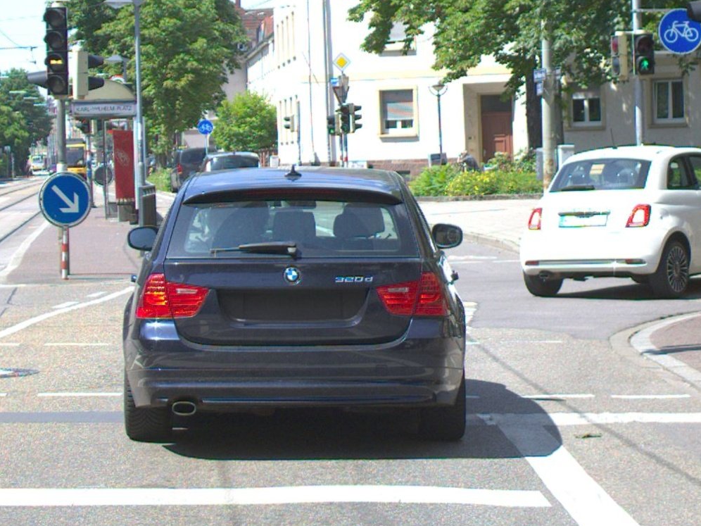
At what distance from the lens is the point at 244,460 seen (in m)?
11.9

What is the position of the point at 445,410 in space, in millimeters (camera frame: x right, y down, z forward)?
(452, 694, 11484)

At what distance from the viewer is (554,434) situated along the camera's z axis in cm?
1304

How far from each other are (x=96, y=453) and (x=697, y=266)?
41.6 ft

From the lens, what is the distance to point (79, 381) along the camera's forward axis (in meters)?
15.7

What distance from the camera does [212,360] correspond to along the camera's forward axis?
11.3 m

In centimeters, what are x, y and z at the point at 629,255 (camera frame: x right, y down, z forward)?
(268, -7, 2327)

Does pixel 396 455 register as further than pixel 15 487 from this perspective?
Yes

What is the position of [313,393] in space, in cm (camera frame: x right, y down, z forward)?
(-17, 61, 1129)

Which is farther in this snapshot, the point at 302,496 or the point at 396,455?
the point at 396,455

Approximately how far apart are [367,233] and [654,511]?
2340 mm

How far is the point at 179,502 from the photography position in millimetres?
10414

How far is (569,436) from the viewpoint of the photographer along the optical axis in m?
13.0

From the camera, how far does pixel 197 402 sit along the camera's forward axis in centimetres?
1140

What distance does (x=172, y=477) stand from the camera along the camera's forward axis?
437 inches

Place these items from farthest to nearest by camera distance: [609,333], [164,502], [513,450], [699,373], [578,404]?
[609,333] → [699,373] → [578,404] → [513,450] → [164,502]

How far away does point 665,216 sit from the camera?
2334cm

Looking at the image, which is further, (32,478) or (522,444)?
(522,444)

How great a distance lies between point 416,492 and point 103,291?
16.0 metres

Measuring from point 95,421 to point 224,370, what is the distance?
2181 mm

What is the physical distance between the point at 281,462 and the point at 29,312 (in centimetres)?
1120

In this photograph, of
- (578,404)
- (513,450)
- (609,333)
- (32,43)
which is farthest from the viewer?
(32,43)

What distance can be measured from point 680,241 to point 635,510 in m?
13.4
